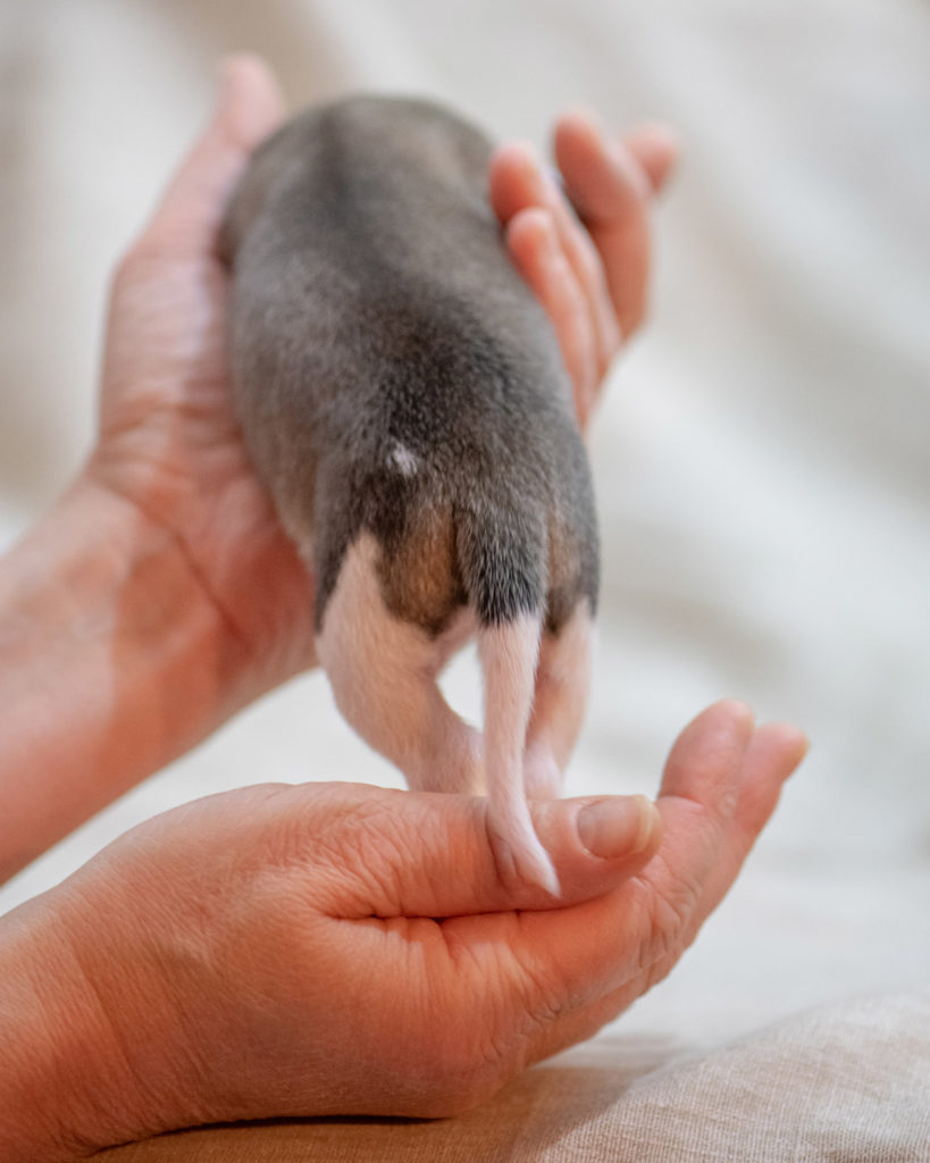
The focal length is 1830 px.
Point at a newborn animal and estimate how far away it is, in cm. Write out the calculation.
Location: (415, 445)
Endpoints: (334, 108), (526, 876)
Apparent size = √((526 - 334)² + (876 - 108)²) = 792 px
Real size ≈ 15.5 cm
Depth = focal length × real size / apparent size = 1830 × 15.5 / 792 = 35.8 cm
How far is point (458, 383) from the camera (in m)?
0.36
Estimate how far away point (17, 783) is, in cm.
41.6
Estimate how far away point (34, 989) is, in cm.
32.4
